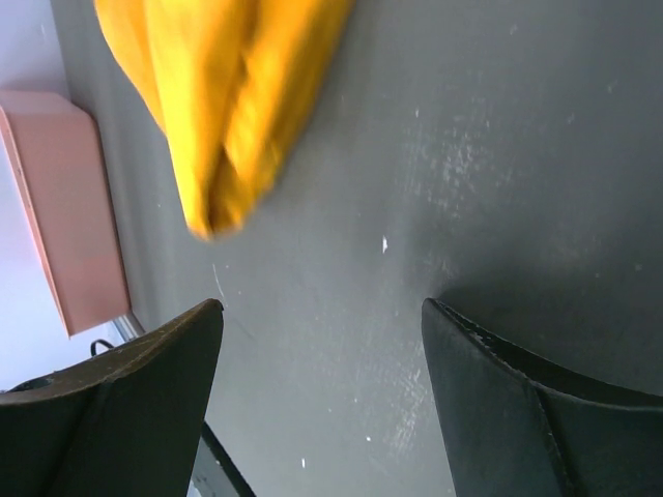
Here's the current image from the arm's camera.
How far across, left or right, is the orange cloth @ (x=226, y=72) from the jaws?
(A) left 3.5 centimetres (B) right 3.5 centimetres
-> A
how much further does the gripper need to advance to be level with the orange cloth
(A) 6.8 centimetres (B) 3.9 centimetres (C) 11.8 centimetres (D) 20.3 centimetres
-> A
